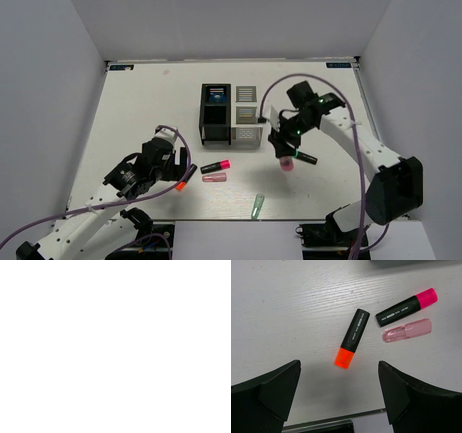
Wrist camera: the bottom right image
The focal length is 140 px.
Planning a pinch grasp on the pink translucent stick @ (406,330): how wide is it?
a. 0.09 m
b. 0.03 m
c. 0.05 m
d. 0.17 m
b.
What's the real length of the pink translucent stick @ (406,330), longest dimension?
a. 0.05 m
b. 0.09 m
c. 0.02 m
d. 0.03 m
b.
